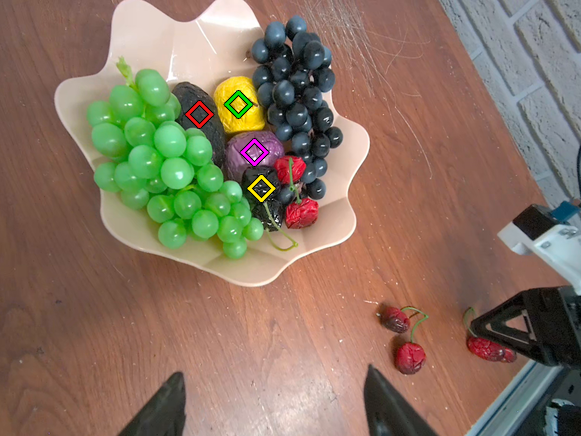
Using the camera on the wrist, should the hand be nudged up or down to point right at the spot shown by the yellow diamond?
up

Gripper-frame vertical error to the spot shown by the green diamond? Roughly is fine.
0.08 metres up

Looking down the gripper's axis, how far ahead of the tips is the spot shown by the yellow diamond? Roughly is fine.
0.14 metres

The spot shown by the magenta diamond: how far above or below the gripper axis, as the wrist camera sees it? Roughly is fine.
0.05 metres up

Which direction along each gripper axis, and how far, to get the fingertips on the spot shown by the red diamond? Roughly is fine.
0.06 metres to the left, then 0.08 metres up, then 0.17 metres forward

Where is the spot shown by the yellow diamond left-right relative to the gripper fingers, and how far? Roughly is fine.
0.01 metres to the left

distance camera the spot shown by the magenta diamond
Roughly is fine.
0.22 metres

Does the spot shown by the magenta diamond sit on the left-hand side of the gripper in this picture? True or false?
true

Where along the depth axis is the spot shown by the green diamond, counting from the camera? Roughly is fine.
0.23 metres

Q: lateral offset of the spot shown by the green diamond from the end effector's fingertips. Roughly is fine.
0.03 metres to the left

